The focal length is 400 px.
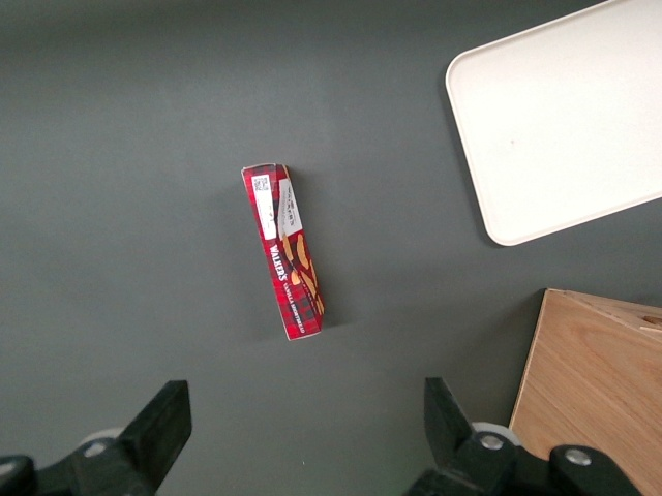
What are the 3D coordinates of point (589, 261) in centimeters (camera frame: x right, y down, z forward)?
(36.5, 1.2, 57.1)

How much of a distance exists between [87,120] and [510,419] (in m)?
0.75

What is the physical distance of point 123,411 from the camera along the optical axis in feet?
2.03

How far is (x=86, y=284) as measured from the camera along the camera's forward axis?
583 millimetres

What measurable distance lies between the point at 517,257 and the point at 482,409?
240mm

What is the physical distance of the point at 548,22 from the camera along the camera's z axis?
515 mm

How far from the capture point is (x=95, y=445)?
104 mm

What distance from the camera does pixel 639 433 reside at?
38.2 centimetres

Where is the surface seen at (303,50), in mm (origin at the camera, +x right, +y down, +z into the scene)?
(-40, -267, 525)

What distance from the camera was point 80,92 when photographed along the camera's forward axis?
53.6 cm

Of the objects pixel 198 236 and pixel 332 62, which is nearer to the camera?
pixel 332 62

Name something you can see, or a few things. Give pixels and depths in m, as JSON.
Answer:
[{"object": "red cookie box", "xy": [287, 250], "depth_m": 0.487}]

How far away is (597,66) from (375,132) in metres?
0.30

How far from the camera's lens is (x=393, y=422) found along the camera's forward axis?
618 mm

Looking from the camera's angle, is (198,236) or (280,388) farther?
(280,388)

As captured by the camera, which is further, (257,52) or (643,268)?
(643,268)

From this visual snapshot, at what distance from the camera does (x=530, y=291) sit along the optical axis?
0.58 m

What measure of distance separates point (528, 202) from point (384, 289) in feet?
0.77
